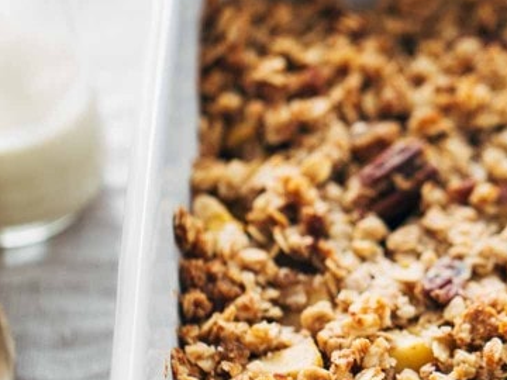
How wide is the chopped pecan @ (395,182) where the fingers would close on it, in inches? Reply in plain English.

Around 0.8 inches across.

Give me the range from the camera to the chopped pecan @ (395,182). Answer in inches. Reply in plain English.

Looks like 25.3 inches.

